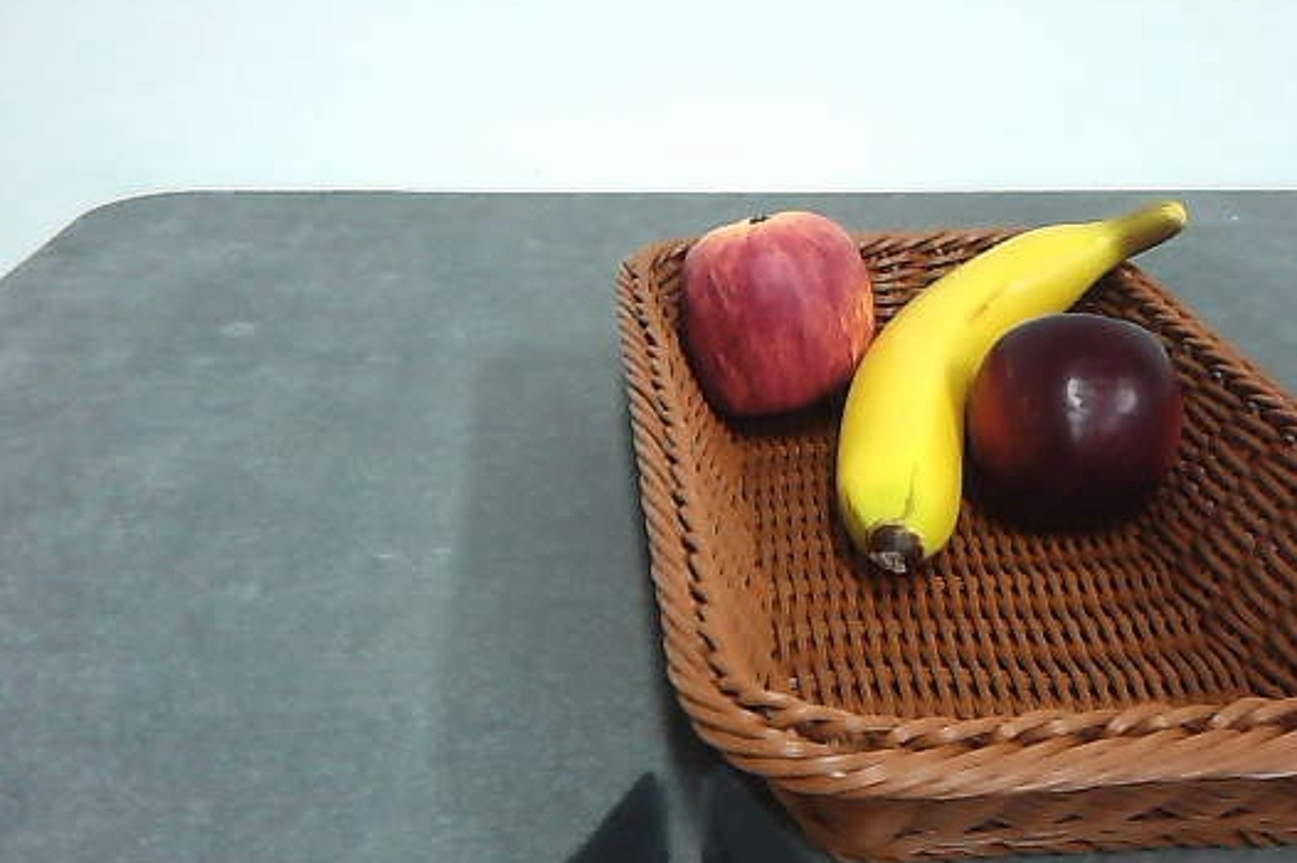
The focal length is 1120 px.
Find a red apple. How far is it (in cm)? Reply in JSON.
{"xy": [775, 309], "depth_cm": 38.1}
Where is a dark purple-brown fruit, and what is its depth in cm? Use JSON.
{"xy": [1071, 415], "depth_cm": 33.2}
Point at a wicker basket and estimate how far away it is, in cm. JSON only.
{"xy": [1258, 708], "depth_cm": 21.6}
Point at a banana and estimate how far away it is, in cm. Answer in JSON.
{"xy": [945, 371], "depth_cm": 37.2}
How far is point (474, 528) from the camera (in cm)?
37.9
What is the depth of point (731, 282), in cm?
38.4
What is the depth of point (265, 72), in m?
0.654
